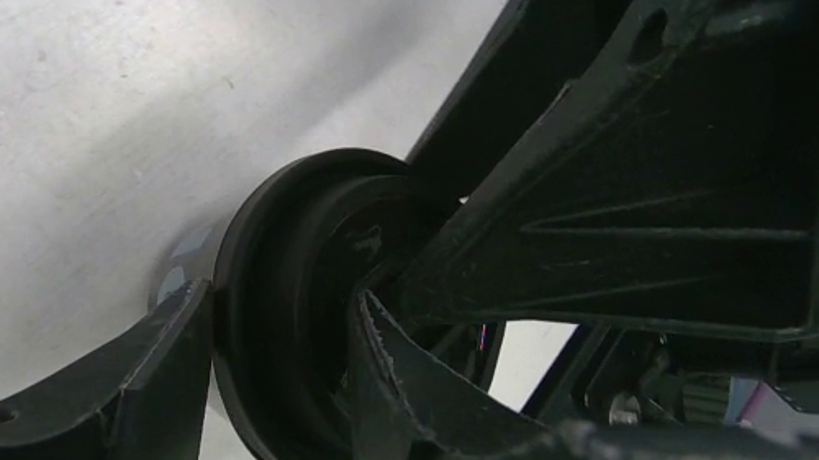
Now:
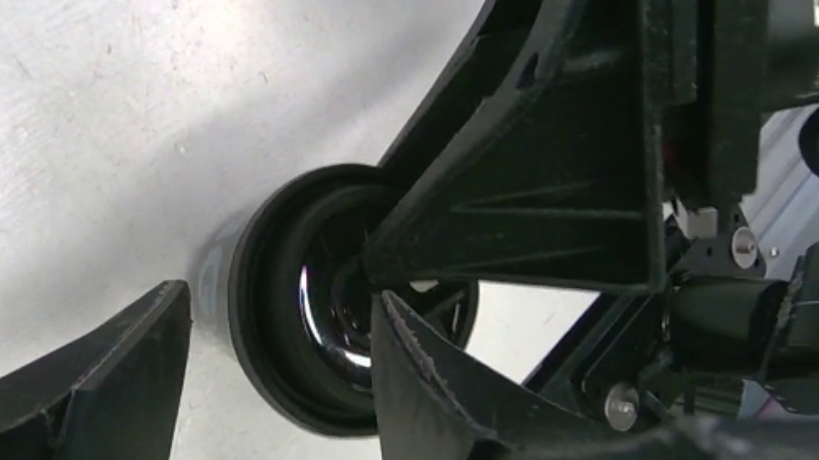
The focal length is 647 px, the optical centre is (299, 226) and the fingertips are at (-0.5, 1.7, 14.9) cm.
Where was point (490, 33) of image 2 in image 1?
out of view
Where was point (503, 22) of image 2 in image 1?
out of view
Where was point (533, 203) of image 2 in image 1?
[636, 220]
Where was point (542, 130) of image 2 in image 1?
[654, 120]
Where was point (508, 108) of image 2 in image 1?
[615, 90]
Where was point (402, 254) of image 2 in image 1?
[453, 288]
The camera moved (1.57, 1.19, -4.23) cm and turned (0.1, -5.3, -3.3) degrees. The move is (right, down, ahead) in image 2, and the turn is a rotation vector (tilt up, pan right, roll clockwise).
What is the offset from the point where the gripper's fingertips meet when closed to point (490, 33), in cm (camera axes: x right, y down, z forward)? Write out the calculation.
Same point in image 1: out of view, so can't triangulate
Depth ~ 19.9 cm
Right of the camera = (x - centre x) * depth / focal length = (490 - 299) * 19.9 / 647 = 5.9 cm
Down from the camera = (y - centre y) * depth / focal length = (33 - 226) * 19.9 / 647 = -5.9 cm
Offset = (right, down, depth) - fingertips = (5.9, -5.9, 19.9) - (-0.5, 1.7, 14.9) = (6.4, -7.6, 5.0) cm
If I closed now, would that point be between the fingertips? no
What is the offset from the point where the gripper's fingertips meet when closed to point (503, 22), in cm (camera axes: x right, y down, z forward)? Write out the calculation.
Same point in image 1: out of view, so can't triangulate
Depth ~ 19.6 cm
Right of the camera = (x - centre x) * depth / focal length = (503 - 299) * 19.6 / 647 = 6.2 cm
Down from the camera = (y - centre y) * depth / focal length = (22 - 226) * 19.6 / 647 = -6.2 cm
Offset = (right, down, depth) - fingertips = (6.2, -6.2, 19.6) - (-0.5, 1.7, 14.9) = (6.7, -7.9, 4.7) cm
If I closed now, would that point be between the fingertips? no
